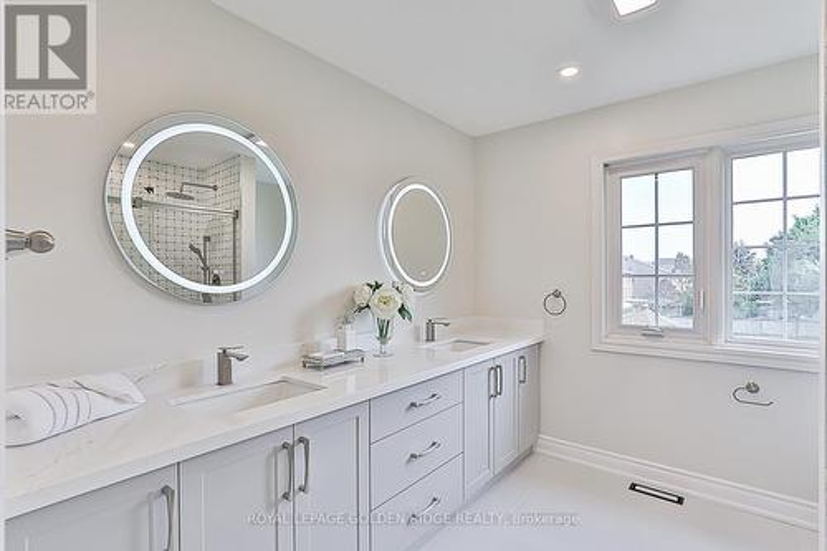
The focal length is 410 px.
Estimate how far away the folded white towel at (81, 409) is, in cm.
110.2
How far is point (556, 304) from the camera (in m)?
2.799
